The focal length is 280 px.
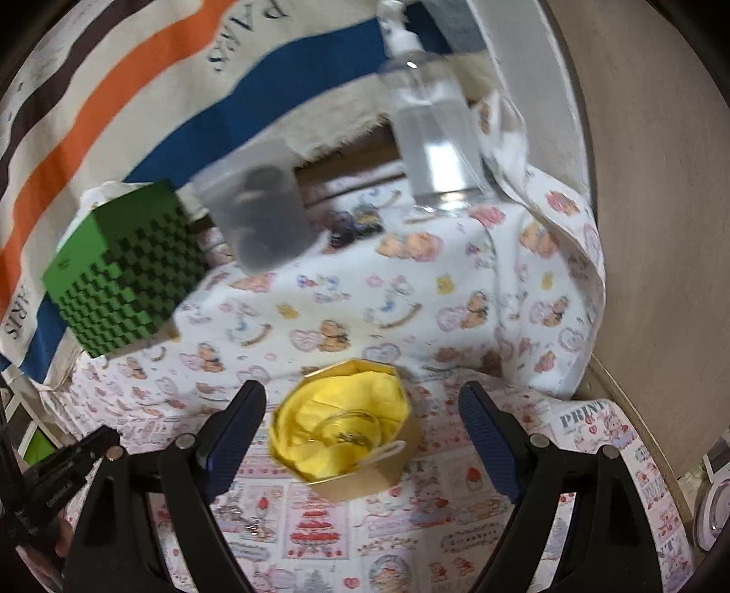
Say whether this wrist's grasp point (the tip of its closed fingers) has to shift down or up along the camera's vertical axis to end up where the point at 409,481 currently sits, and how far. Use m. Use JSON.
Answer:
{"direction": "down", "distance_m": 0.092}

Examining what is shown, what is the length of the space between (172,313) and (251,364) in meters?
0.097

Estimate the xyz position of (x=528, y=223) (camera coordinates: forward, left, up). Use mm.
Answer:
(187, -131, 67)

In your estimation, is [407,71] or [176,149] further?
[176,149]

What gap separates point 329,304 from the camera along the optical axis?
0.221 meters

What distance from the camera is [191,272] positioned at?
275 mm

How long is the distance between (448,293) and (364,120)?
6.81 inches

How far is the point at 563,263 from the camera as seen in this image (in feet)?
0.682

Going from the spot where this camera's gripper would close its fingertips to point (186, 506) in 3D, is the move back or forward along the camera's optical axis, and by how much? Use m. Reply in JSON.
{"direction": "back", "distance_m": 0.087}

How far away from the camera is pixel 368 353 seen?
0.845ft

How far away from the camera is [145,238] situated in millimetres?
207

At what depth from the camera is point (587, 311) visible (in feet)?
0.719

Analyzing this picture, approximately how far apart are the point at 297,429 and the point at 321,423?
0.024 metres

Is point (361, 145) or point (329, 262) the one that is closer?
point (329, 262)

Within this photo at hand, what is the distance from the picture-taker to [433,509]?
15.2cm

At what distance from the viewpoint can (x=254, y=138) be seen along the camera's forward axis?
238mm

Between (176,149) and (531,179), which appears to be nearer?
(531,179)

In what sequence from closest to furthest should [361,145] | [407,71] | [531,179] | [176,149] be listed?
[407,71] → [531,179] → [176,149] → [361,145]

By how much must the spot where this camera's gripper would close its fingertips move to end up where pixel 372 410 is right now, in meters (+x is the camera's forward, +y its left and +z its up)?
(0.104, -0.007, -0.053)

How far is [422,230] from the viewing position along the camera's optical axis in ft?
0.657

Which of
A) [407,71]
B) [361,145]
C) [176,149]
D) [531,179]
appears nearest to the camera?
[407,71]

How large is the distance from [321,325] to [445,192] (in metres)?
0.163

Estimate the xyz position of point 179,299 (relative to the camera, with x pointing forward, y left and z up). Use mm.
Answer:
(247, 192, 9)

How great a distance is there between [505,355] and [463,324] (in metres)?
0.051

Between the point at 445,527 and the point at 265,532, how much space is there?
0.141 meters

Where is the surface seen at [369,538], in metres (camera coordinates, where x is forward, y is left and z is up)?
(0.145, -0.004, -0.161)

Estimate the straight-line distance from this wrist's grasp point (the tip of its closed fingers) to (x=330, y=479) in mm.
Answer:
84
